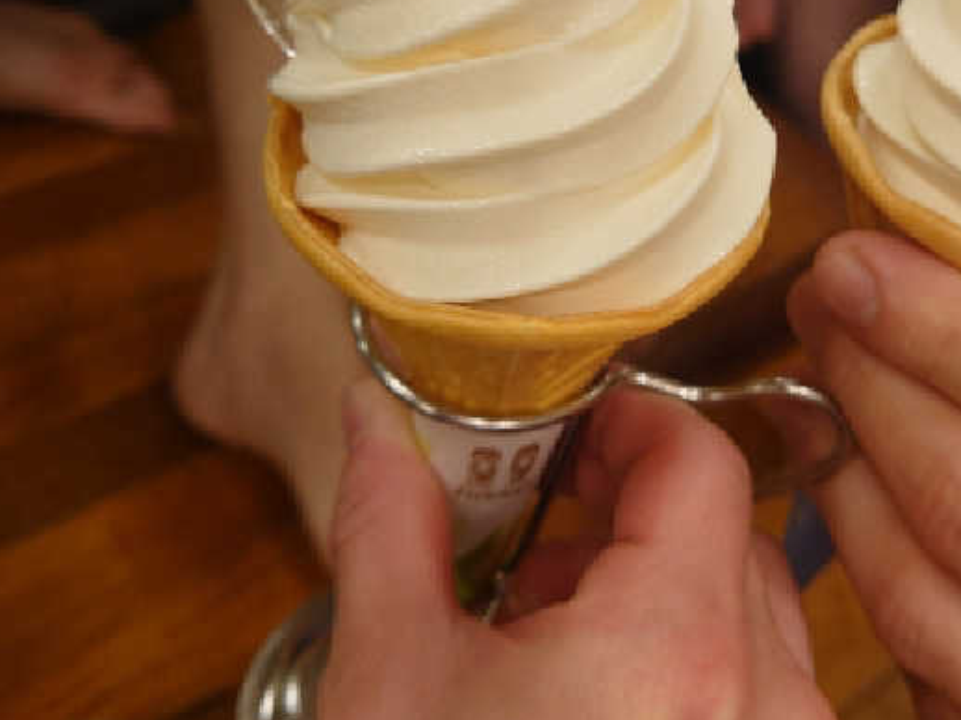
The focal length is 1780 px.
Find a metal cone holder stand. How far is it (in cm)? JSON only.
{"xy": [501, 529], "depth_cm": 36.0}
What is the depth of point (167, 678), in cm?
36.5
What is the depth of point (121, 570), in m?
0.379
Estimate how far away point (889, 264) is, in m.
0.330
